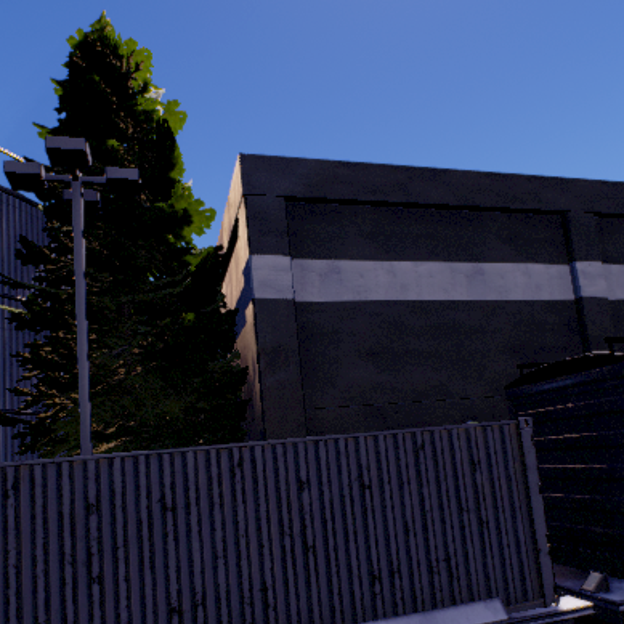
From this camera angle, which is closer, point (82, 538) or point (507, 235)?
point (82, 538)

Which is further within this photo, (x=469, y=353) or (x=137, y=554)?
(x=469, y=353)

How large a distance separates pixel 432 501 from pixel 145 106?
42.7 ft

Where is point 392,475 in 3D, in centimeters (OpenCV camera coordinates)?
(109, 222, 668)

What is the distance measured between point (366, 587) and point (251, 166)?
31.5ft

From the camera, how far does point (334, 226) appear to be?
13.0 metres

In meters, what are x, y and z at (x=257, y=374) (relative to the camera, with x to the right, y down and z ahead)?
(-1.20, 1.42, 11.28)

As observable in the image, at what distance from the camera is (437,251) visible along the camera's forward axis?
44.7 feet

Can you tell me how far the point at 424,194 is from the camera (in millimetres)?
13685

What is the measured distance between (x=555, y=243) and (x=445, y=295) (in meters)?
4.00

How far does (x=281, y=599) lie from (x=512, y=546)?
3361 millimetres

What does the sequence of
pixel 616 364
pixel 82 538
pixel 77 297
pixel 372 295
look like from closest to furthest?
pixel 82 538, pixel 616 364, pixel 77 297, pixel 372 295

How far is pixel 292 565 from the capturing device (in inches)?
234

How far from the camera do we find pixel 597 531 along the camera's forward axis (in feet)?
26.6

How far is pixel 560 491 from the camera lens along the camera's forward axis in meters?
8.99

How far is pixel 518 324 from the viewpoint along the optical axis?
13.7m

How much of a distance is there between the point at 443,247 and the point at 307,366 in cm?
495

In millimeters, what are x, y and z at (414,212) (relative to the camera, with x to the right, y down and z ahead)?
(2641, -2457, 13775)

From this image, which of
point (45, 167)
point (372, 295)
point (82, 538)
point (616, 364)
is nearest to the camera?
point (82, 538)

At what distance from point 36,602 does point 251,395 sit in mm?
8219

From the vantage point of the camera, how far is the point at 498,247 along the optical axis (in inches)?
560

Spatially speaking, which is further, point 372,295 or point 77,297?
point 372,295

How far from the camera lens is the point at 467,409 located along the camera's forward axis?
41.2 feet
